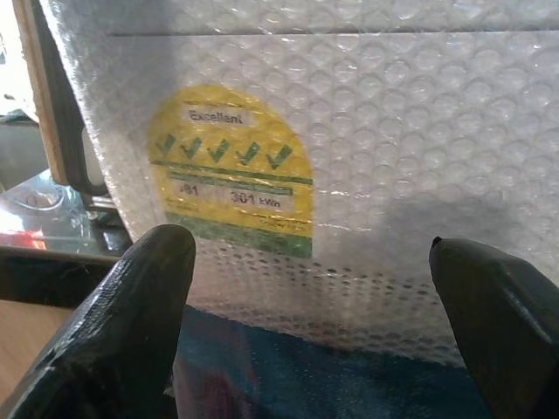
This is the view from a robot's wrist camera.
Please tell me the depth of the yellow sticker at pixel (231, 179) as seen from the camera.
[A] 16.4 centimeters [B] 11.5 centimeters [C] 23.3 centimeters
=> A
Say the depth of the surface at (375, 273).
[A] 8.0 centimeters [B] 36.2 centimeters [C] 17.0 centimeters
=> C
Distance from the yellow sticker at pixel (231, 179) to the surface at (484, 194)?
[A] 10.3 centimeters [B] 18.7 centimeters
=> A
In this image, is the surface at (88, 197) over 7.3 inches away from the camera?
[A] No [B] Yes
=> B
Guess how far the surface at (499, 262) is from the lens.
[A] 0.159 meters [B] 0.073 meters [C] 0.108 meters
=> B
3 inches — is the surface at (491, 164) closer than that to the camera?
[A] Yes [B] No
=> B
